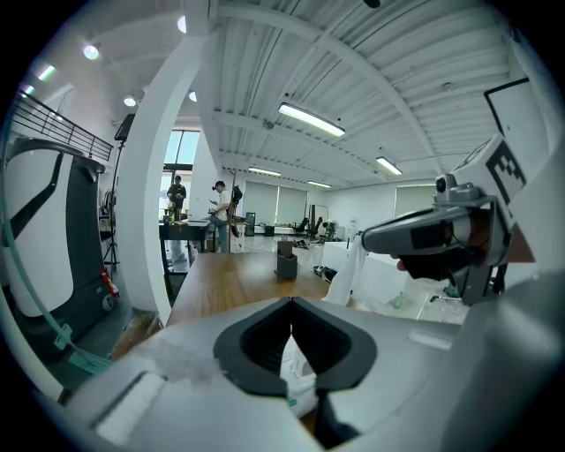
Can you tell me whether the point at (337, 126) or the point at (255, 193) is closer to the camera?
The point at (337, 126).
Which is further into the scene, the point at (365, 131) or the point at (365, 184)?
The point at (365, 184).
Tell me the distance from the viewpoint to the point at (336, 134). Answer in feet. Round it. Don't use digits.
Six feet.
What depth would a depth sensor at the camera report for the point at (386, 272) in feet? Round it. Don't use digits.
Five feet.
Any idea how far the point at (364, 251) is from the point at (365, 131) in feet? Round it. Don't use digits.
Ten feet.
